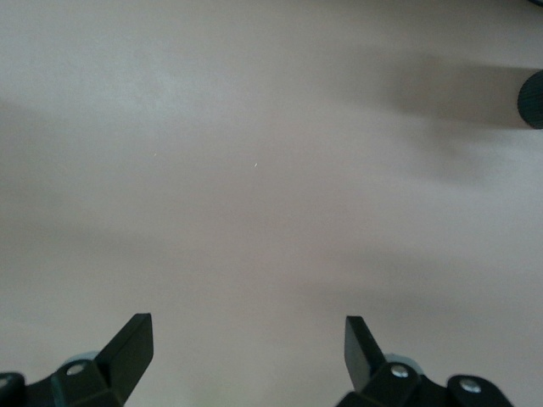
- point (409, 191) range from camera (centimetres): 56
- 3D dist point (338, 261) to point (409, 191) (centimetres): 17
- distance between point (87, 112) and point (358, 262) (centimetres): 53
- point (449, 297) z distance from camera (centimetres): 59
